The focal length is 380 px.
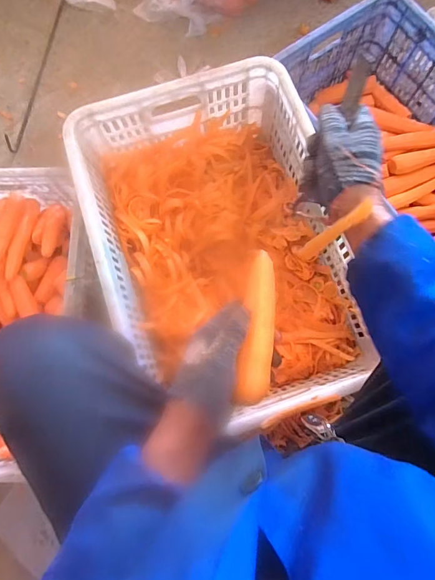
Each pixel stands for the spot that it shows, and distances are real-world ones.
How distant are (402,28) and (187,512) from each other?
1004 mm

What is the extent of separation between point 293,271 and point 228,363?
1.489ft

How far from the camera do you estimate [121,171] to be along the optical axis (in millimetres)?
798

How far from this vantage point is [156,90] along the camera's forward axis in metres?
0.674

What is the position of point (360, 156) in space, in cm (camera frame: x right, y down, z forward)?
(14.8, -13.9, 37.5)

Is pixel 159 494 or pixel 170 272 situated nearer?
pixel 159 494

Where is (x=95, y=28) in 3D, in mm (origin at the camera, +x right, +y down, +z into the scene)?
(-377, -809, 1119)

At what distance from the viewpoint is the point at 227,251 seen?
79.7cm

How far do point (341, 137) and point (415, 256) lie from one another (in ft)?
0.474

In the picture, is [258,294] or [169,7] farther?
[169,7]

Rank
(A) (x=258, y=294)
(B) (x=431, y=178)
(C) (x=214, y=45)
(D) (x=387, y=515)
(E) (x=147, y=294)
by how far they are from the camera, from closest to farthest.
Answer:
(D) (x=387, y=515)
(A) (x=258, y=294)
(E) (x=147, y=294)
(B) (x=431, y=178)
(C) (x=214, y=45)

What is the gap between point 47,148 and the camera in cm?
105.4

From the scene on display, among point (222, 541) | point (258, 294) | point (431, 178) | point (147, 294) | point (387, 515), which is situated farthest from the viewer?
point (431, 178)

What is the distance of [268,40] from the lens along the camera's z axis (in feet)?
3.549

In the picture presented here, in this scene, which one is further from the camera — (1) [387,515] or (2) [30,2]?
(2) [30,2]

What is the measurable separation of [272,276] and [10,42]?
125.2 cm

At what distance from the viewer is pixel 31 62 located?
3.641 ft

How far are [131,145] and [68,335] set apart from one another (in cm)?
54.0

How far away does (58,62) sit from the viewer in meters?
1.106

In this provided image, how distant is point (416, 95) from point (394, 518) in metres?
0.969

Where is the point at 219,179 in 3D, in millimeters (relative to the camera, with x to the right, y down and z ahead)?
(4, -241, 801)

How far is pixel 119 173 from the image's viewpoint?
797 mm

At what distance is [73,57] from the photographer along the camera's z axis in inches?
43.55
